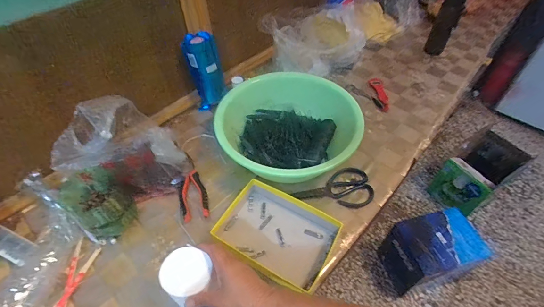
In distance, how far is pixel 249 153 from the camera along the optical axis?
0.71m

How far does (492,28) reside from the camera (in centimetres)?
109.8

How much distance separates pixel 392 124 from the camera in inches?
30.81

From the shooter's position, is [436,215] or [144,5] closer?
[144,5]

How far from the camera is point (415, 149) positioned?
0.74 meters

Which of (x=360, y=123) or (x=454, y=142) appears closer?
(x=360, y=123)

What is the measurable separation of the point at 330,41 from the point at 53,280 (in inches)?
34.43

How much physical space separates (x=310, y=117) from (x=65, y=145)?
0.56 m

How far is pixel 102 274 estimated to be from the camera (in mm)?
553

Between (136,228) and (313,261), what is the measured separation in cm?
37.4

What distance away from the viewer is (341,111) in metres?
0.71

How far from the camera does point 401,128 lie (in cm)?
77.1

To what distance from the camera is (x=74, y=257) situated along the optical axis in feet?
1.87

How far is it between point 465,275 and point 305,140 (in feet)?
3.48

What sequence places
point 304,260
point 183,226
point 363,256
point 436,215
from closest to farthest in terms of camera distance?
point 304,260
point 183,226
point 436,215
point 363,256

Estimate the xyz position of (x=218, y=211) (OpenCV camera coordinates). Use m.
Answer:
(-0.116, 0.125, 0.627)

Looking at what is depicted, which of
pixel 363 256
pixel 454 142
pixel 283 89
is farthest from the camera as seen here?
pixel 454 142

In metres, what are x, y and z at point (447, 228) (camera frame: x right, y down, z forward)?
(0.650, 0.277, 1.077)

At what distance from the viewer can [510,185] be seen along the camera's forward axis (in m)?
1.51

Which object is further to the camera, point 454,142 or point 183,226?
point 454,142

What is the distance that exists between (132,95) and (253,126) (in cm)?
30.4

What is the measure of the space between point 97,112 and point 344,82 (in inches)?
26.76

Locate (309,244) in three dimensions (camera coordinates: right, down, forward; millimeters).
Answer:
(74, 182, 583)
